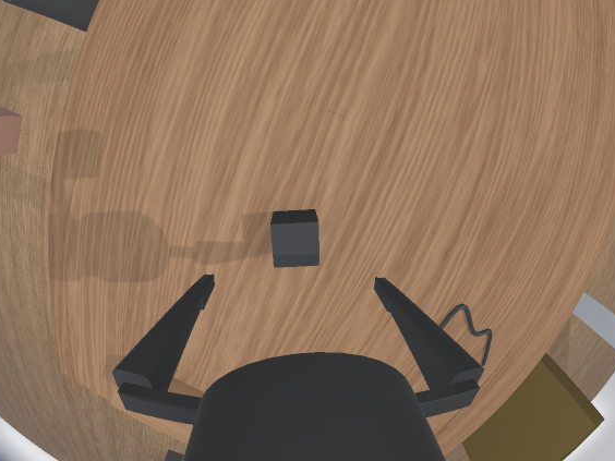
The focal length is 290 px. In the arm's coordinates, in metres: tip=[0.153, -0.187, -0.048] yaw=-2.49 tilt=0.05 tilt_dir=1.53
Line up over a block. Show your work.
Block: at (294, 238)
Going straight down, the gripper lands at: (295, 250)
Gap right in the picture ≈ 0.000 m
Gap up in the picture ≈ 0.010 m
Picture right, in the arm's axes = (cos(yaw), sin(yaw)) = (cos(-2.49), sin(-2.49)) = (-0.795, -0.606)
Picture up, in the arm's axes = (-sin(yaw), cos(yaw)) = (0.606, -0.795)
Move = gap right × picture right + gap up × picture up = 0.000 × (-0.795, -0.606) + 0.010 × (0.606, -0.795) = (0.006, -0.008) m
New position = tip + move = (0.153, -0.187) + (0.006, -0.008) = (0.159, -0.195) m
Length of the move = √(0.006² + (-0.008)²) = 0.010 m
Already lined up (within 0.02 m)? 0.010 < 0.02, so yes
